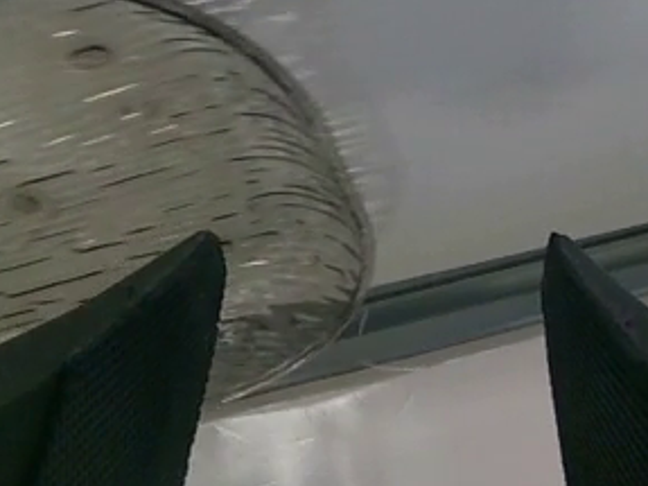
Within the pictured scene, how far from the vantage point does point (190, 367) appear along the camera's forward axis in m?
0.132

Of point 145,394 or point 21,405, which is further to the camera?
point 145,394

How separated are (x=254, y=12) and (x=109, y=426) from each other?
0.092 metres

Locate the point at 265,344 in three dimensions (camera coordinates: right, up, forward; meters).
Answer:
(-0.015, -0.026, 0.243)

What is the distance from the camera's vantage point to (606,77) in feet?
0.628

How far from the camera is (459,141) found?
0.203m

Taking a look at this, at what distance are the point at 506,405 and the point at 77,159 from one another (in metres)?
0.172

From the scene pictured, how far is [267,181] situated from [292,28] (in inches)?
1.65

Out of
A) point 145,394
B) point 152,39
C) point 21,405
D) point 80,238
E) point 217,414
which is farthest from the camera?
point 217,414

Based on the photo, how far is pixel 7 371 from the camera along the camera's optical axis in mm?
91

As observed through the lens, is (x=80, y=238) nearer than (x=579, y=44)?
No

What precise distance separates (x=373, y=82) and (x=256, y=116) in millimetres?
26

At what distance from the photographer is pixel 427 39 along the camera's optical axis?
0.581ft

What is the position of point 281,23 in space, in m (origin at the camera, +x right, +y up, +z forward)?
(-0.008, 0.042, 0.169)

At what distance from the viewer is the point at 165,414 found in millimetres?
119

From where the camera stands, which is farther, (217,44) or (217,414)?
(217,414)

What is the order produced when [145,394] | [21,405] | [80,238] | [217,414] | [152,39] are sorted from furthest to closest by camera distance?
[217,414] > [80,238] > [152,39] > [145,394] > [21,405]

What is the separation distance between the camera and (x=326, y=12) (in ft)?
0.552

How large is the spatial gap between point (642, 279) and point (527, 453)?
10.8 cm

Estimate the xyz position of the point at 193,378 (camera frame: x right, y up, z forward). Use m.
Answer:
(-0.019, -0.019, 0.134)

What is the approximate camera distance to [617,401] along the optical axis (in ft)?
0.293

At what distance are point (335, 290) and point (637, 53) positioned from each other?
92 mm

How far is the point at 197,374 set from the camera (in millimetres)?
135
